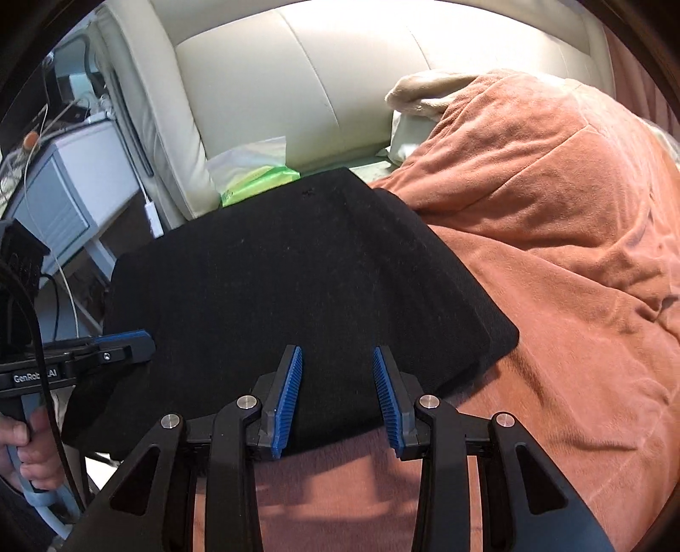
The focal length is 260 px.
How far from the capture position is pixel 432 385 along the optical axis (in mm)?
123

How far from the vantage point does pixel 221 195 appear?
563mm

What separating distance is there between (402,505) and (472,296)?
0.395 ft

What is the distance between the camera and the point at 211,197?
540 mm

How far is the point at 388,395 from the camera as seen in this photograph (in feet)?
0.285

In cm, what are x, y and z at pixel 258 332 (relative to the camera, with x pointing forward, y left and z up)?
(16.4, 5.1, -2.7)

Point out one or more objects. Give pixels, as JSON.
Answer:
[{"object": "orange blanket", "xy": [552, 255]}, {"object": "bedside cabinet", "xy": [64, 200]}]

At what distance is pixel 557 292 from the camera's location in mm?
135

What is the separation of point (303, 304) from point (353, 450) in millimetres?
95

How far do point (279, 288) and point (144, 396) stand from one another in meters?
0.128

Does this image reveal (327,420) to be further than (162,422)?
Yes

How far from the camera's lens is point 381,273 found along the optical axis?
172 mm

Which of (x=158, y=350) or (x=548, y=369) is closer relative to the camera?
(x=548, y=369)

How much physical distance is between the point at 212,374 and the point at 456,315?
0.497 feet

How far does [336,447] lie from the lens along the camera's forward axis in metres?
0.119

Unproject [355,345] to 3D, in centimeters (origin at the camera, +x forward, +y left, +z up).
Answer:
(14.7, -0.9, -3.1)

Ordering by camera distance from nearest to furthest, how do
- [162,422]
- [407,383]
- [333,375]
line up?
[162,422] → [407,383] → [333,375]

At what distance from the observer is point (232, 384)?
0.470ft
